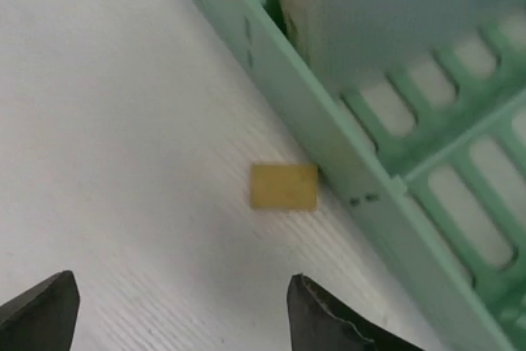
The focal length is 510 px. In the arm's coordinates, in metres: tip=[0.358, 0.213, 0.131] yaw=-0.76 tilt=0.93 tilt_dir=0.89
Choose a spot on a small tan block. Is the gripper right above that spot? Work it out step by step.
Small tan block: at (279, 186)
Where the gripper would land: (214, 271)
Error right in the image ≈ 0.031 m
Error up in the image ≈ 0.041 m
Image right, in the arm's axes = (cos(yaw), sin(yaw)) = (cos(-0.76), sin(-0.76)) = (0.725, -0.689)
Image up, in the arm's axes = (-sin(yaw), cos(yaw)) = (0.689, 0.725)
Move = error right · image right + error up · image up = 0.031 · (0.725, -0.689) + 0.041 · (0.689, 0.725) = (0.051, 0.008) m
Target = tip + move = (0.358, 0.213) + (0.051, 0.008) = (0.409, 0.221) m
Length of the move = √(0.051² + 0.008²) = 0.052 m
Lined up (within 0.02 m)? 0.052 ≥ 0.02, so no
